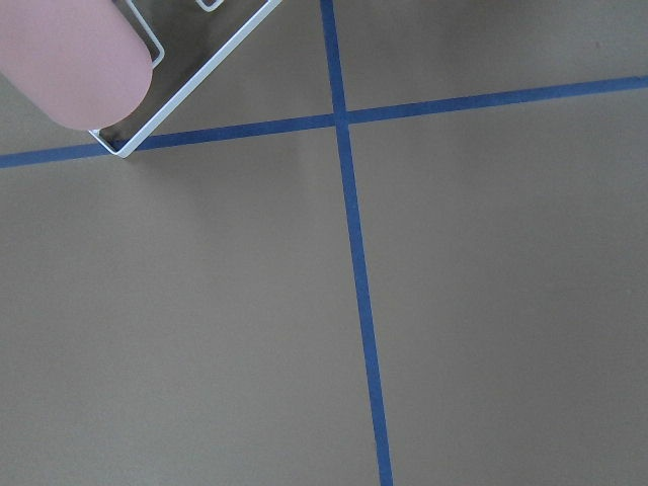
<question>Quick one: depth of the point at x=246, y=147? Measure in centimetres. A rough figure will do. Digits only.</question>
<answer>37</answer>
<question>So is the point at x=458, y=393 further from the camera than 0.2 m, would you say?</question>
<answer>Yes.</answer>
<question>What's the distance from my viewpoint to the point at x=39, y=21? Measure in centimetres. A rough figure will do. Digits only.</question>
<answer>23</answer>
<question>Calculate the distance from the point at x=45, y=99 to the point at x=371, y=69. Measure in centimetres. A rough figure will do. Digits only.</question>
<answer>22</answer>
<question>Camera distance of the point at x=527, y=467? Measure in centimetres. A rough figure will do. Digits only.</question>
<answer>37</answer>
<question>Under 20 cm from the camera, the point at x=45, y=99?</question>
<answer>No.</answer>
